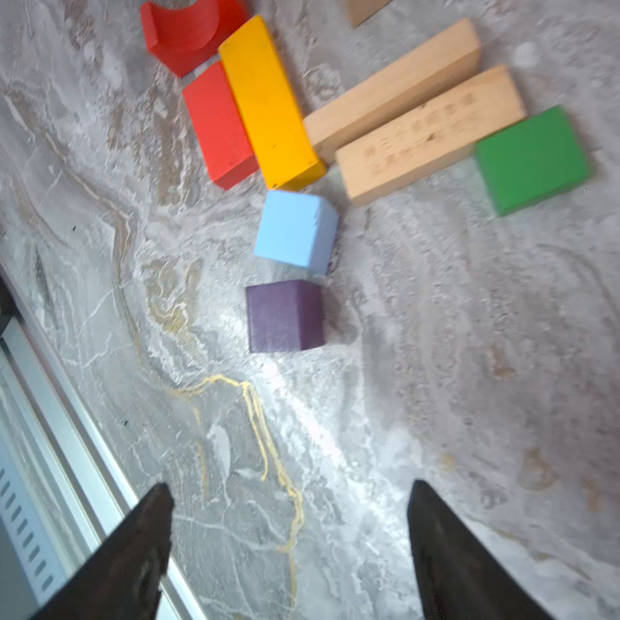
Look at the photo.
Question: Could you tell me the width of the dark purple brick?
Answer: 1.5 in

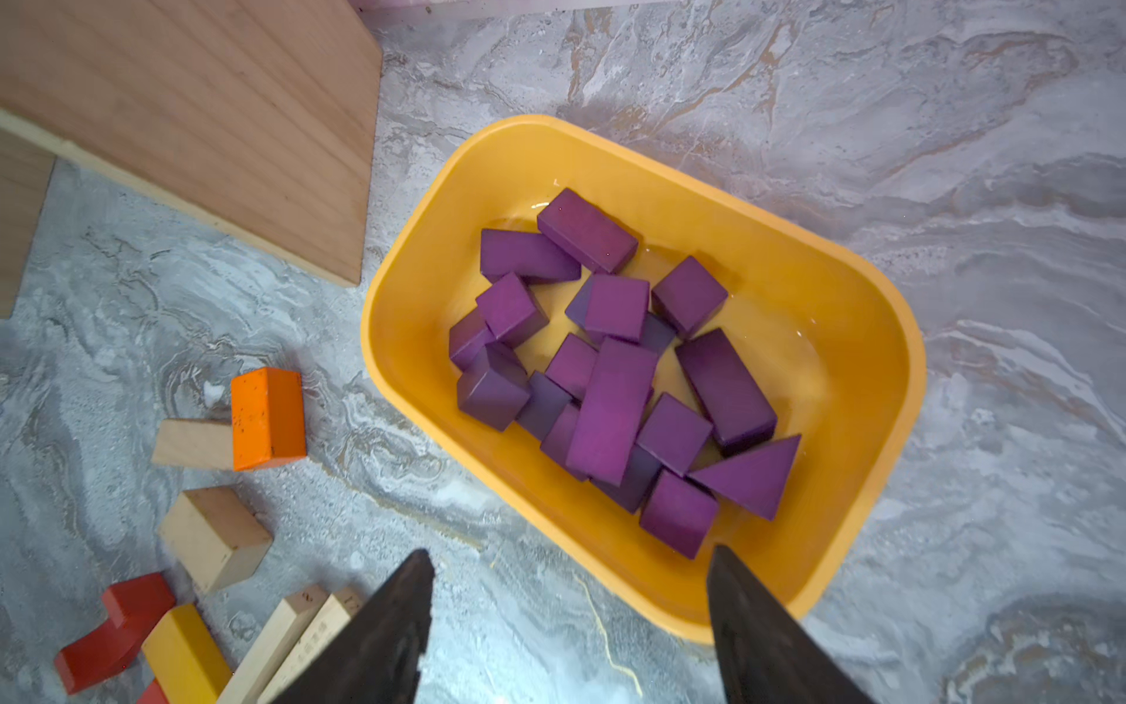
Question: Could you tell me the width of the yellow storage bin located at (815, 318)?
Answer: 6.4 in

